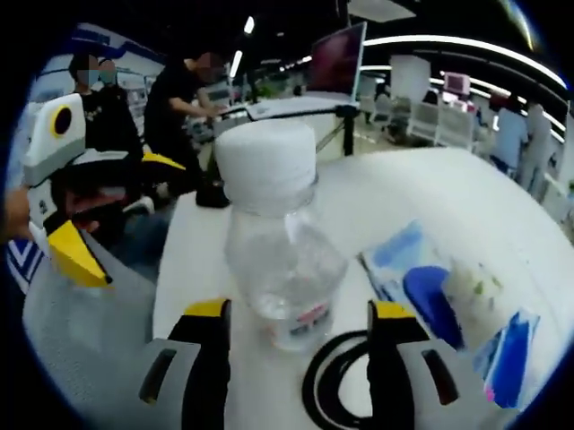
The scene depth at the spot at pixel <386, 234> is 10.1 inches.
In this image, the depth of the spot at pixel <446, 246> is roughly 8.7 inches.
The distance from the spot at pixel <322, 128> to the spot at pixel <255, 90> is 26.9 inches.
Judging by eye, the spot at pixel <322, 128> is 61.4 inches from the camera.
From where the picture was taken, the spot at pixel <328, 210> is about 12.2 inches away.
The spot at pixel <255, 90> lies at roughly 46.3 inches from the camera.
